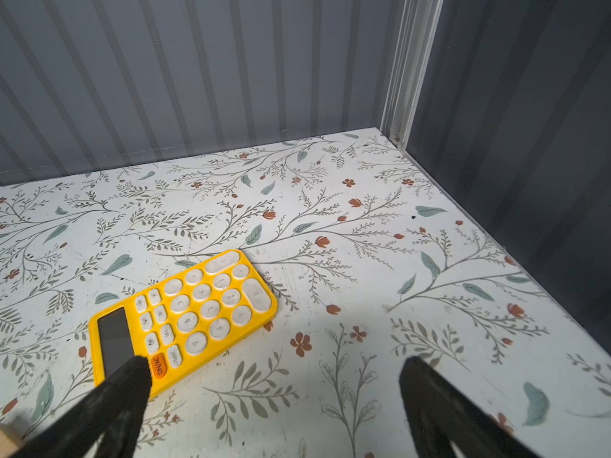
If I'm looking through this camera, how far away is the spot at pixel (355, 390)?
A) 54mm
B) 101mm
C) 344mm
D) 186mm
D) 186mm

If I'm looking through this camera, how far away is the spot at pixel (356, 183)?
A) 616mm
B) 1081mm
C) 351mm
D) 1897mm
C) 351mm

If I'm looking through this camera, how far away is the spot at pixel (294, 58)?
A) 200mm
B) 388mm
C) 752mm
B) 388mm

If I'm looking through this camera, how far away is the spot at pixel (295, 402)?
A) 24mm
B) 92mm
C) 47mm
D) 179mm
D) 179mm

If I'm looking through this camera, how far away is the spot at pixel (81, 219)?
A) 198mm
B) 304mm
B) 304mm

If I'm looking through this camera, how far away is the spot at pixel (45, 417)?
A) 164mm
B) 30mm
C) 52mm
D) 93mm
A) 164mm

